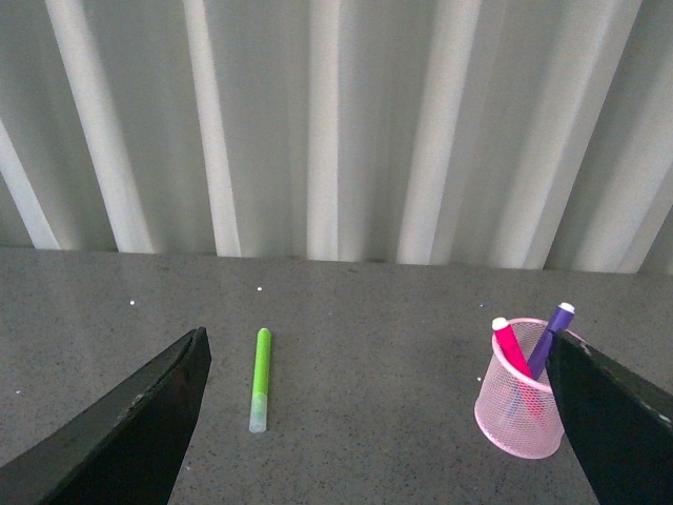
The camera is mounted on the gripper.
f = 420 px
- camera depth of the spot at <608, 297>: 24.3 inches
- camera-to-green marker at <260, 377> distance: 17.4 inches
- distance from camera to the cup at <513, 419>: 14.7 inches
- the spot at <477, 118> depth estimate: 21.9 inches
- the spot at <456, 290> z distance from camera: 24.3 inches
